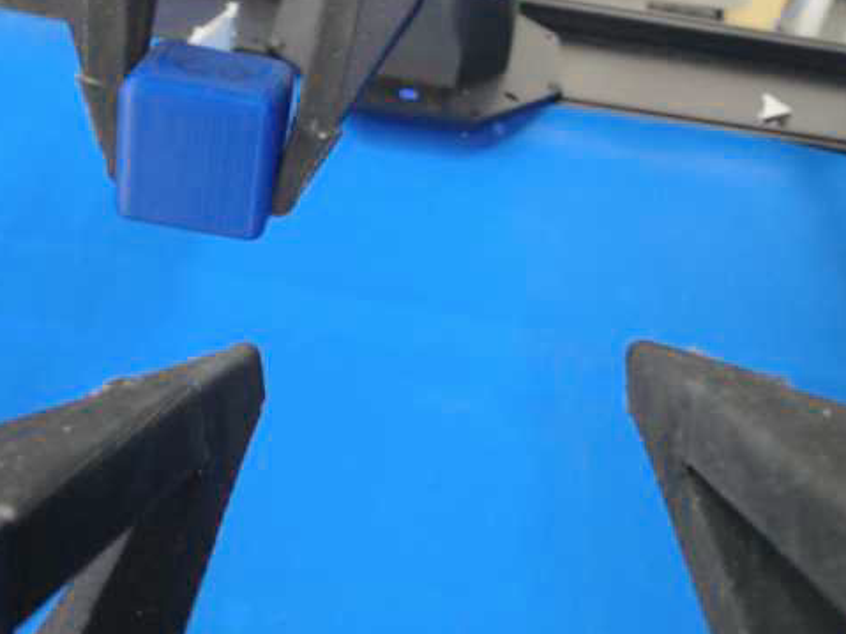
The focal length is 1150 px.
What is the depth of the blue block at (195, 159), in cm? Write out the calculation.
Actual size ≈ 4.4 cm
Edge pixels: (184, 227), (214, 49)
Size in pixels = √((214 − 184)² + (227 − 49)²) = 181 px
Depth = focal length × actual size / size in pixels = 1150 × 4.4 / 181 = 28.0 cm
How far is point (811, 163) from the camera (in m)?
0.79
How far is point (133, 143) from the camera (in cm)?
26.3
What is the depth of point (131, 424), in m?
0.11
